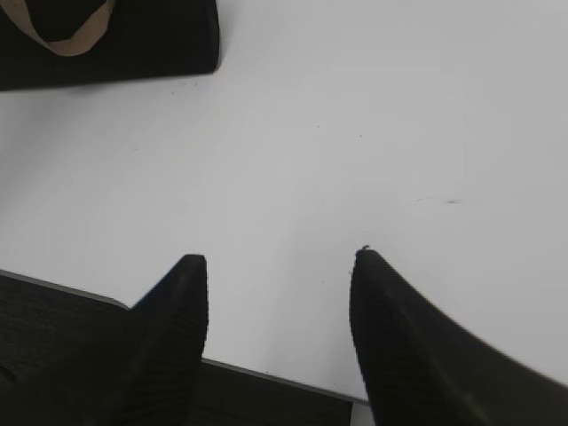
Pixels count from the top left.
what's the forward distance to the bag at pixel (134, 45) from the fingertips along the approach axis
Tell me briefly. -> Looks like 0.281 m.
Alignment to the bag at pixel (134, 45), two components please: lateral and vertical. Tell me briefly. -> Adjust 0.115 m left and 0.038 m up.
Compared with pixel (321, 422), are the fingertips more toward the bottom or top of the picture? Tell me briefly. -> The fingertips are nearer the top of the picture than pixel (321, 422).
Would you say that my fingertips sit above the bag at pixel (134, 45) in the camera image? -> No.
